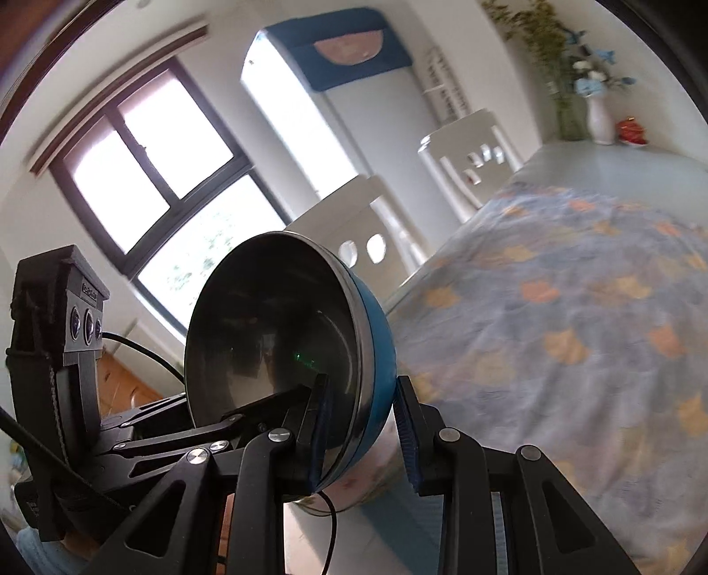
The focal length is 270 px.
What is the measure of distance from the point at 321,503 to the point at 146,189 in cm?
160.9

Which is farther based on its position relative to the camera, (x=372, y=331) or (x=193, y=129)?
(x=193, y=129)

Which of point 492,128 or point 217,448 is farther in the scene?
point 492,128

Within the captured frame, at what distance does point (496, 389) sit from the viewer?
0.242 m

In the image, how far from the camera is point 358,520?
21.5 cm

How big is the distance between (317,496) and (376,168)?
105.2cm

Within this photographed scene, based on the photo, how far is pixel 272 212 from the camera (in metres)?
1.541

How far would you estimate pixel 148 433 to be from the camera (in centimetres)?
10.8

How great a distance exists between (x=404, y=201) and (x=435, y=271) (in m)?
0.764

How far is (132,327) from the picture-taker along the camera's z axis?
1.207 metres

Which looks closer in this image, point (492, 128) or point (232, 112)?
point (492, 128)

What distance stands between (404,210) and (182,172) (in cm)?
131.9

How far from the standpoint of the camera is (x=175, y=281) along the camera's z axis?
1362mm

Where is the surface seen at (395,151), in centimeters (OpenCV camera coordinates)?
(16.1, -65.6, 96.3)

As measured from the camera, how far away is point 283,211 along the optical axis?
153.2 cm

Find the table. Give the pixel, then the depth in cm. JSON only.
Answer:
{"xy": [575, 310], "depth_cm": 24.2}

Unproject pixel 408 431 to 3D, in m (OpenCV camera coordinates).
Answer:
(0.017, 0.038, 0.082)

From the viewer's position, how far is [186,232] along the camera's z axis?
1292mm
